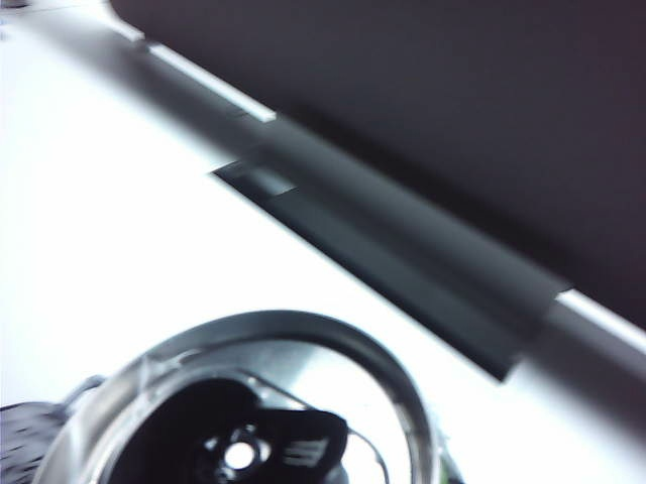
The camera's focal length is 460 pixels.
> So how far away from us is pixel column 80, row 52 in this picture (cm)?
I'd say 68.0 cm.
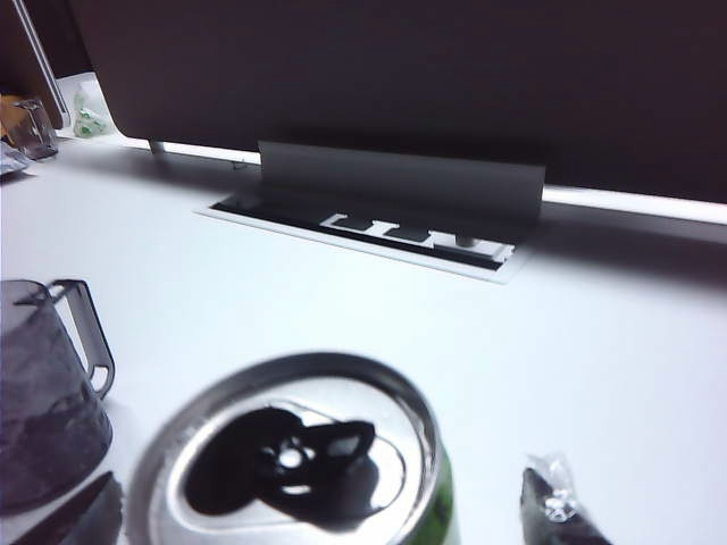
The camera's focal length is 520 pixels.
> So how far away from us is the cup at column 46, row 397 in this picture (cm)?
I'd say 25.2 cm.
